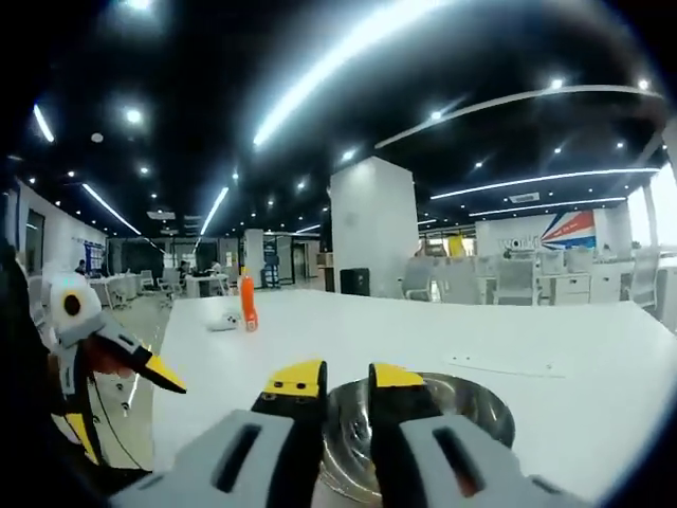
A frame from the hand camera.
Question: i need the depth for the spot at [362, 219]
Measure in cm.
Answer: 330.9 centimetres

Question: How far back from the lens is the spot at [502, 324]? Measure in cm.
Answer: 59.2 centimetres

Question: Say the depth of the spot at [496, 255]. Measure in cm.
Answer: 194.2 centimetres

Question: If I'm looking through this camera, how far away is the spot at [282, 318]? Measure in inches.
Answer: 37.0 inches

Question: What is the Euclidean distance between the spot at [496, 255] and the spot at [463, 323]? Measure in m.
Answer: 1.694 metres

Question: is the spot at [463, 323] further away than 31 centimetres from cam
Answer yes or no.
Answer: yes

